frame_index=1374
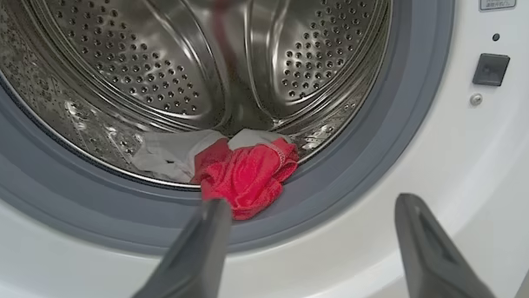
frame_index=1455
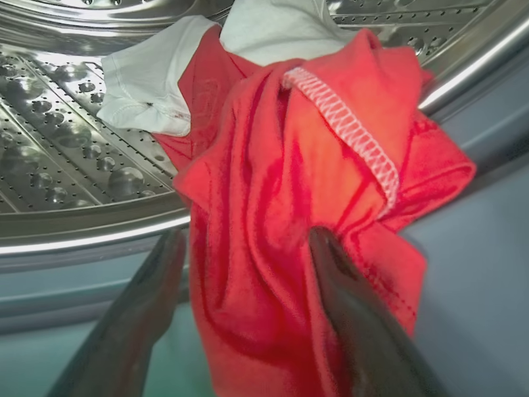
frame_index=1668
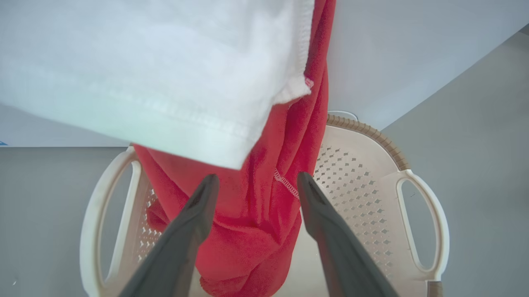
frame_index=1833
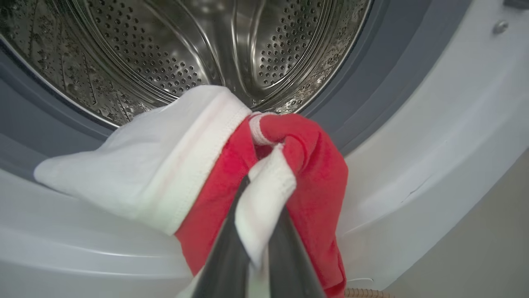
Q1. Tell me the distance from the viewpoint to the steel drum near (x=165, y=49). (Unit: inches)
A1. 15.5 inches

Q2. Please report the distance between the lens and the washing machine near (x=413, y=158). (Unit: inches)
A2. 6.5 inches

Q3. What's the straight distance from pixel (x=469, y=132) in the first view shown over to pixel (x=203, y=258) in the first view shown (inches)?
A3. 10.1 inches

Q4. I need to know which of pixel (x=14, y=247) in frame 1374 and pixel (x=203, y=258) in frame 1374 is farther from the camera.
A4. pixel (x=14, y=247) in frame 1374

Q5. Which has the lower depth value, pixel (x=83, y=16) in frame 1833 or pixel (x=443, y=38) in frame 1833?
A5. pixel (x=443, y=38) in frame 1833

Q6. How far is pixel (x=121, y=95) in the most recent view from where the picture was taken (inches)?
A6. 14.6 inches

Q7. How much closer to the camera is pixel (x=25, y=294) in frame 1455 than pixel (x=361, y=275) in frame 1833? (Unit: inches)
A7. 6.7 inches

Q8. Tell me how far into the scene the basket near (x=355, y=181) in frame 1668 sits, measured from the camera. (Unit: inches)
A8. 10.8 inches

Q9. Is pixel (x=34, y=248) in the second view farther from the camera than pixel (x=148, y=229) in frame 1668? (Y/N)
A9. N

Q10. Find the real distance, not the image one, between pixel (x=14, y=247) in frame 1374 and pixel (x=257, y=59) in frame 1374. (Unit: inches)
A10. 15.4 inches

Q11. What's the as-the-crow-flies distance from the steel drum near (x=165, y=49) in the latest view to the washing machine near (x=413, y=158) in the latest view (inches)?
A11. 17.7 inches

